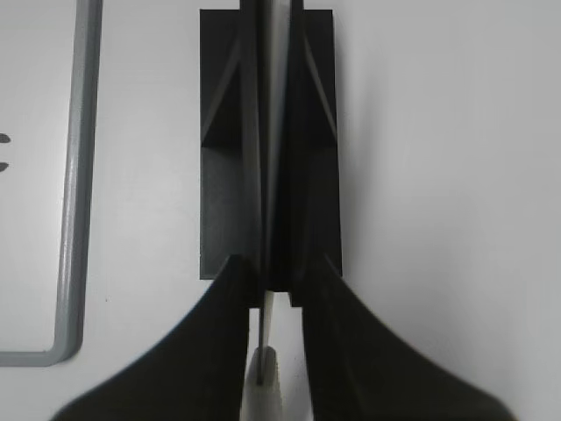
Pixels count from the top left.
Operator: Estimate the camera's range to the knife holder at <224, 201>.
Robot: 225 millimetres
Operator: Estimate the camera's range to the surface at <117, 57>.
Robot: 246 millimetres
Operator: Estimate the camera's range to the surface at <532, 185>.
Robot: 252 millimetres
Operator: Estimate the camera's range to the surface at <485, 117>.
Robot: 254 millimetres
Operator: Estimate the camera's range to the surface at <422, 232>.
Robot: 246 millimetres
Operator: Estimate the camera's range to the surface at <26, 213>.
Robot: 228 millimetres
